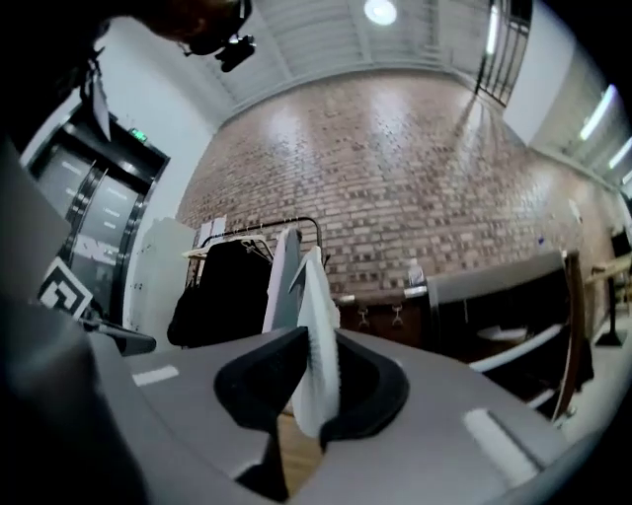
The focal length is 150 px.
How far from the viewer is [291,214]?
1161 mm

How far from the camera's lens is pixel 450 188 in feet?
2.799

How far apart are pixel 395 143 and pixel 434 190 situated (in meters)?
0.604

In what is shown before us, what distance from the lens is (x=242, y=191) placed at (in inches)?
56.71

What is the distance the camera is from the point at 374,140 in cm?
117.1

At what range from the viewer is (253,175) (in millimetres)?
1480

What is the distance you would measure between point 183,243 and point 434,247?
2.275m

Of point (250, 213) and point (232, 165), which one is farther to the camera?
point (232, 165)

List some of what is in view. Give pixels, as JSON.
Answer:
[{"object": "slipper", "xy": [316, 296]}]

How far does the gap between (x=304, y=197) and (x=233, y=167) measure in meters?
1.324

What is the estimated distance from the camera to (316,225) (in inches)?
32.61

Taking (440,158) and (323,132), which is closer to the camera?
(440,158)

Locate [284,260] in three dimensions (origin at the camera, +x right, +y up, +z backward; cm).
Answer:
(-11.9, -3.3, -54.7)

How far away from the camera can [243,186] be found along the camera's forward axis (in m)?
1.462

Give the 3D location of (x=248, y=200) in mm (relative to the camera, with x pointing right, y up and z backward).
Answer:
(-681, 510, -1364)

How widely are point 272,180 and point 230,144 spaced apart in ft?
5.449

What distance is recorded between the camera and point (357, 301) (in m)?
0.436

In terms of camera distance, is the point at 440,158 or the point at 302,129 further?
the point at 302,129
